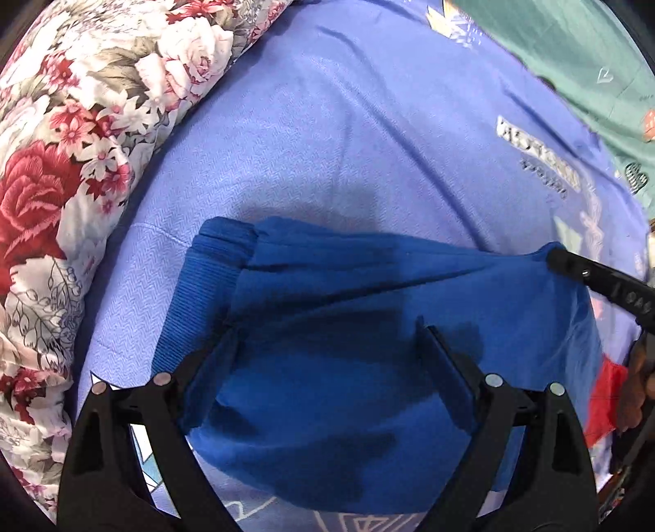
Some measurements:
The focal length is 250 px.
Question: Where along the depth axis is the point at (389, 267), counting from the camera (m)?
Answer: About 0.129 m.

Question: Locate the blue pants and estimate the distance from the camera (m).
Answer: (328, 368), 0.113 m

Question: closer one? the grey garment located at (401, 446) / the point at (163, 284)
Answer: No grey garment in this image.

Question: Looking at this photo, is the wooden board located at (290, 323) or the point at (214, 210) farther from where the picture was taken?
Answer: Not in view.

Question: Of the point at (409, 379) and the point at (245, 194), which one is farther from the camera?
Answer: The point at (245, 194).

